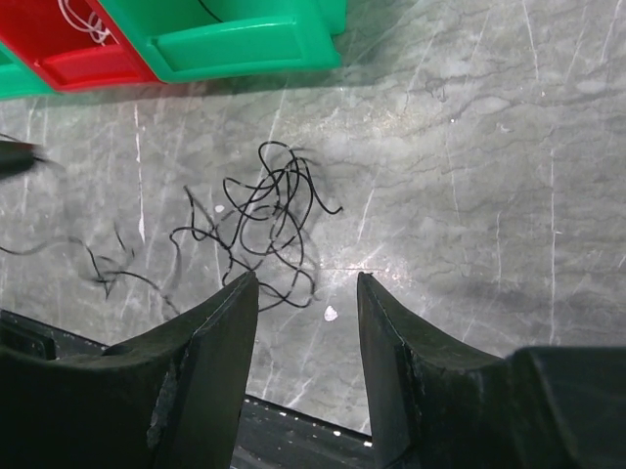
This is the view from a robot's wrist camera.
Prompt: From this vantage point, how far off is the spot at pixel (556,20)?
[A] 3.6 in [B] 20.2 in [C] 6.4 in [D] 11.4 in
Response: C

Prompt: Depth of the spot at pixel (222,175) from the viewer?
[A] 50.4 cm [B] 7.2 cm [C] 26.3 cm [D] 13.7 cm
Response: C

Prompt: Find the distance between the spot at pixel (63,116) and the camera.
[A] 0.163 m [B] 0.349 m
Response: B

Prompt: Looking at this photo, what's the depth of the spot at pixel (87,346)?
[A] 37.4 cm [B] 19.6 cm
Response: A

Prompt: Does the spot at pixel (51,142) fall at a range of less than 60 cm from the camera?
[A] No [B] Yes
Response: B

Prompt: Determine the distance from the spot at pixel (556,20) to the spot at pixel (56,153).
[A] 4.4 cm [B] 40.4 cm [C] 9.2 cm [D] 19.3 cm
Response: B

